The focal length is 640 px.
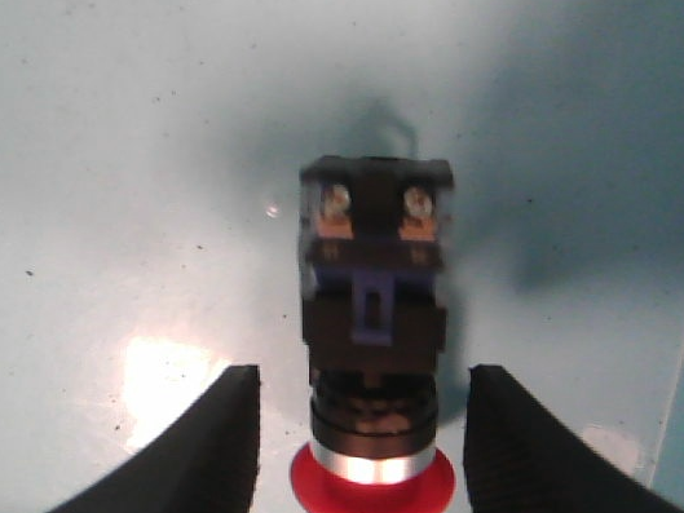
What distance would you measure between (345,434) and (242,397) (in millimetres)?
37

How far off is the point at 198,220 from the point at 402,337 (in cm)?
6.7

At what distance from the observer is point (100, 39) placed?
0.159 metres

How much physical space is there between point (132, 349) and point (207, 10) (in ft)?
0.293

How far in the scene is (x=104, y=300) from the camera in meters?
0.171

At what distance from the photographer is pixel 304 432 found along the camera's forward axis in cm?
17.5

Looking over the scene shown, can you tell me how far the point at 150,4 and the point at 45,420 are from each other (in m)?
0.113

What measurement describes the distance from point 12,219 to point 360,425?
10.6 cm

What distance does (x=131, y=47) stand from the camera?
0.523 ft

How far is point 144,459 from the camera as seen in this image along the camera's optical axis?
0.082 metres

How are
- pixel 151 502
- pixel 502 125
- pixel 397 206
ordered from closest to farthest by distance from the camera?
pixel 151 502 < pixel 397 206 < pixel 502 125

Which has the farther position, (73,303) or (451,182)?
(73,303)

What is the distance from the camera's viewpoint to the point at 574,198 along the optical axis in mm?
160

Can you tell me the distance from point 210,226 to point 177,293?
0.020 metres

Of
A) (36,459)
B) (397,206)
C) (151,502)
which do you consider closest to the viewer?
(151,502)

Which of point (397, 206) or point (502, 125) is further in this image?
point (502, 125)

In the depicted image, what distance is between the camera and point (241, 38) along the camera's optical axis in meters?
0.158

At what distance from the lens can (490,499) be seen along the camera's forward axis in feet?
0.336

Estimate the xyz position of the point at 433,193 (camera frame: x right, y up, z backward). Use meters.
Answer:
(0.018, 0.012, -0.123)

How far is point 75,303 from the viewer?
0.172 metres

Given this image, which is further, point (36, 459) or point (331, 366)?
point (36, 459)

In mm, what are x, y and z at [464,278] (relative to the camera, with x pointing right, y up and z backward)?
(32, -6, -165)

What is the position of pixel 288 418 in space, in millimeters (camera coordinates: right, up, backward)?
(-14, -44, -175)
